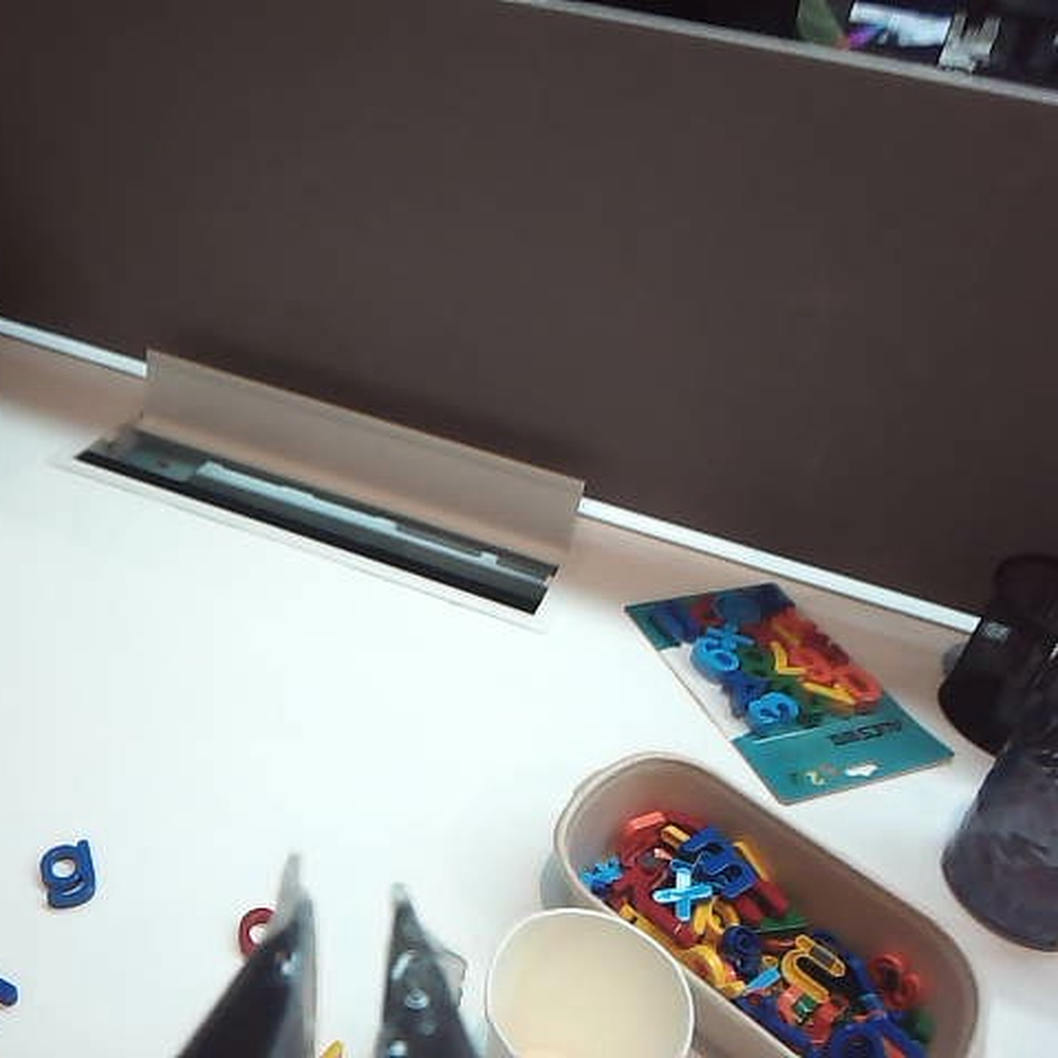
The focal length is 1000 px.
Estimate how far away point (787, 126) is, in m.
0.589
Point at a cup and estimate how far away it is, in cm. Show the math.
Pixel: (585, 986)
Opposite edges: (488, 983), (684, 983)
Apparent size = 684 − 488 = 196 px
Real size ≈ 7.3 cm
Distance from the camera = focal length × real size ÷ apparent size = 1000 × 7.3 ÷ 196 = 37.2 cm
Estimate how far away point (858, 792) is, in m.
0.579
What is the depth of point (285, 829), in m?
0.507
